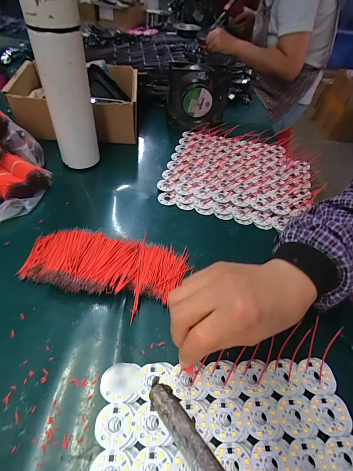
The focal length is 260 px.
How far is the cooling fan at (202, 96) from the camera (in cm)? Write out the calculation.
Opposite edges: (186, 63), (186, 129)
True size: about 14.0 cm
Size in pixels = 129 - 63 = 66 px
Distance from the camera = focal length * true size / size in pixels = 260 * 14.0 / 66 = 55.2 cm
